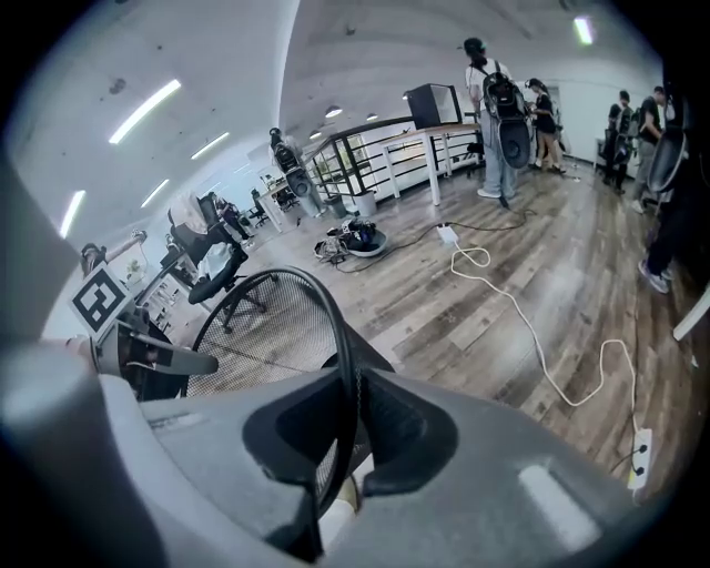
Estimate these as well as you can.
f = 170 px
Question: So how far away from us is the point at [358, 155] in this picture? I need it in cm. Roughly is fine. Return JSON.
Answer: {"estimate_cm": 184}

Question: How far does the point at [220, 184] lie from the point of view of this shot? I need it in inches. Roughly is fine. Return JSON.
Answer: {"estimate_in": 154}

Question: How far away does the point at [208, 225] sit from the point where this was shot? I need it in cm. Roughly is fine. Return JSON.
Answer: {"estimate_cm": 113}

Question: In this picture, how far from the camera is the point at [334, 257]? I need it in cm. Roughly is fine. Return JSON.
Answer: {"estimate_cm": 141}

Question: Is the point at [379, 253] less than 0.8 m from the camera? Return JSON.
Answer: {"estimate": false}

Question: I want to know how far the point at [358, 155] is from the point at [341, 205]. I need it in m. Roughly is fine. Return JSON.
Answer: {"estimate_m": 0.71}

